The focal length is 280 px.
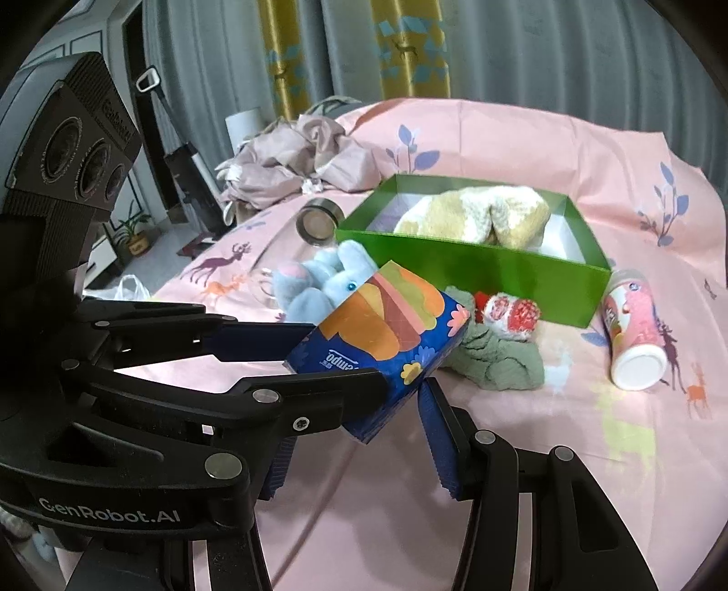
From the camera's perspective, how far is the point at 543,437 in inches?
5.89

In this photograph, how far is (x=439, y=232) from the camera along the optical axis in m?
0.268

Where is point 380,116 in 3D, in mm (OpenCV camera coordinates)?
(41, -426, 506)

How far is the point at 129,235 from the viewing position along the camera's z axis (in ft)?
4.987

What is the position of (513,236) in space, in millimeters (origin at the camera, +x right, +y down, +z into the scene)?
(151, -75, 243)

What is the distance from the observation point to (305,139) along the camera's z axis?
1.569 ft

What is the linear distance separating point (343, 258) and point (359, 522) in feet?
0.622

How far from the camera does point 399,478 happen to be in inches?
5.94

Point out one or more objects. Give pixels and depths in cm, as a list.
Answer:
- green sock [496,359]: 18.0 cm

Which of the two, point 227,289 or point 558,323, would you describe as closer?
point 558,323

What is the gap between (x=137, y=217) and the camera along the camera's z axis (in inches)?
62.70

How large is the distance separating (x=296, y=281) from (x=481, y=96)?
36.88 inches

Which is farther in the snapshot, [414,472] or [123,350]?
[414,472]

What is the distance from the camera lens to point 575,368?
18.4 centimetres

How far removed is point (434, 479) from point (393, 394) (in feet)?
0.299

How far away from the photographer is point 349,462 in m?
0.163

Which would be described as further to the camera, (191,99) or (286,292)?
(191,99)

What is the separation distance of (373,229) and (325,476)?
0.883 ft
